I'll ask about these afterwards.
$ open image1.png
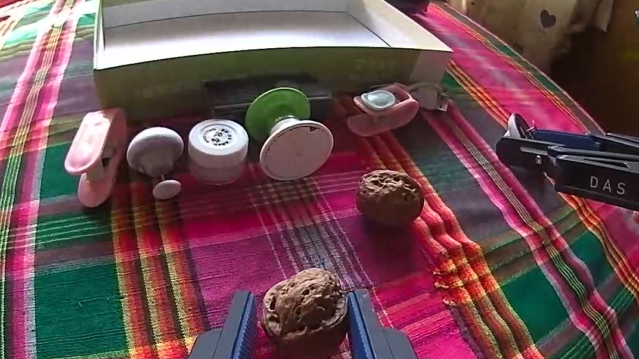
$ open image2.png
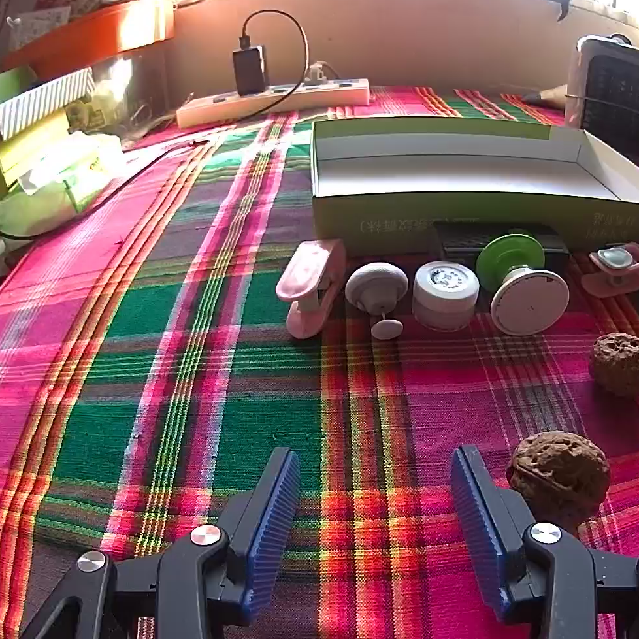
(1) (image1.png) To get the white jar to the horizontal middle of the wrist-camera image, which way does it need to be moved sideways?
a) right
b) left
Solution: a
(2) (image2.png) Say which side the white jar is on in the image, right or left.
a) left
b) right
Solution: b
